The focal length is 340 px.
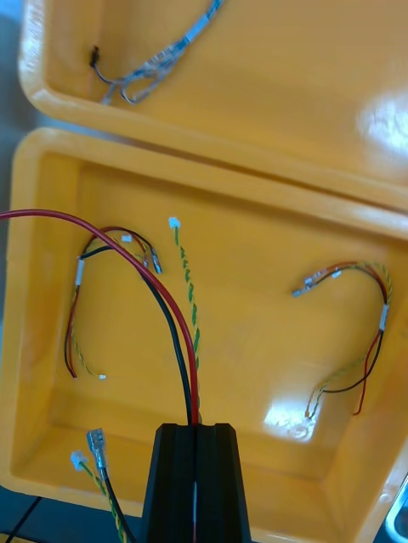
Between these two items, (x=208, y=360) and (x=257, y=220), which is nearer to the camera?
(x=257, y=220)

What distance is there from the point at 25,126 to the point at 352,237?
28.4 centimetres

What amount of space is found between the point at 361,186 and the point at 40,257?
22.6 cm

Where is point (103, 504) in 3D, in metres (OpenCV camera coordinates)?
(-0.082, 0.205, 0.291)

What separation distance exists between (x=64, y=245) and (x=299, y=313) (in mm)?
214

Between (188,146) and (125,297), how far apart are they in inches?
6.00

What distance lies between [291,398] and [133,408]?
0.159m

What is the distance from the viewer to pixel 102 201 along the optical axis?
10.99 inches

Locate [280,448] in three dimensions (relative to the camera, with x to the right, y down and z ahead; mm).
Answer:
(87, 186, 348)

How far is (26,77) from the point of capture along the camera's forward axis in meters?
0.196

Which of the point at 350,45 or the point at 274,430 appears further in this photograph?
the point at 274,430

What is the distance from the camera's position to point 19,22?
24.6cm

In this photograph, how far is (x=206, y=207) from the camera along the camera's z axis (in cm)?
27.9

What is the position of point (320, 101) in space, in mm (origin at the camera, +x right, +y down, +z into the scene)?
(95, -131, 255)

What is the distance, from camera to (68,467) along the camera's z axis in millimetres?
308

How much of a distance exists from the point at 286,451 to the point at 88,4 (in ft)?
1.399

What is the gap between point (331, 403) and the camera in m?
0.331

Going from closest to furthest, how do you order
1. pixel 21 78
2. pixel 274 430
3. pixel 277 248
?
pixel 21 78
pixel 277 248
pixel 274 430

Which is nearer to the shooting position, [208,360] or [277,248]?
[277,248]

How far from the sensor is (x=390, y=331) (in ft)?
0.991

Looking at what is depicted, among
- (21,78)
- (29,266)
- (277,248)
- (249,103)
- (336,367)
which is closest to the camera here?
(21,78)

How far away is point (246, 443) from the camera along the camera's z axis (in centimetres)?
34.7

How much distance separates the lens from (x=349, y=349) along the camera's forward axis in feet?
1.028
